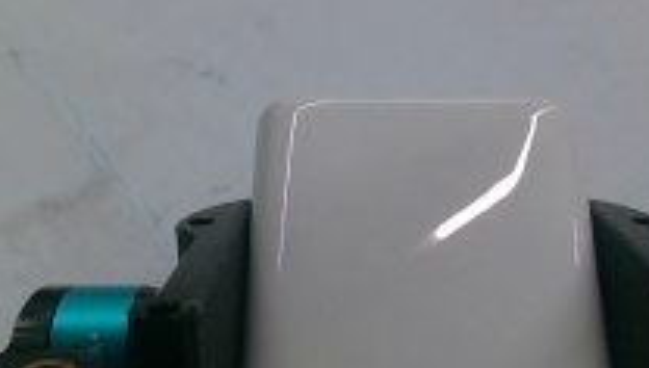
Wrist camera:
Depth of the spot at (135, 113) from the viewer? 17.7 cm
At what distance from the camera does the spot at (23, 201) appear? 16.3 cm
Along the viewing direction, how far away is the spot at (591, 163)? 17.0 cm
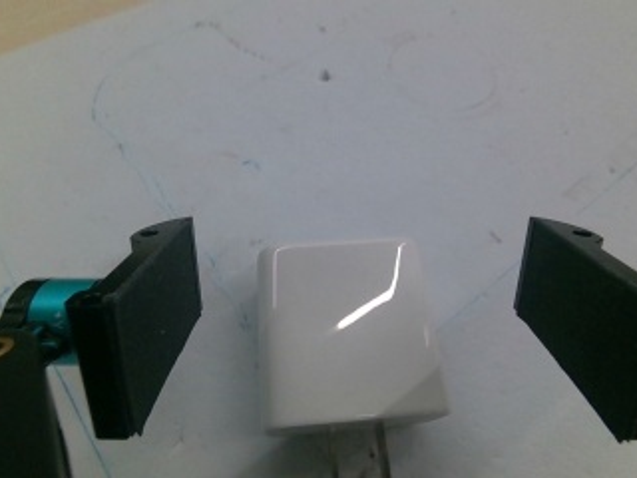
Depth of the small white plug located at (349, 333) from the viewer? 11.2 cm
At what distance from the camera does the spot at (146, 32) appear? 20.3 cm
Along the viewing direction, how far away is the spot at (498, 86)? 19.5 cm
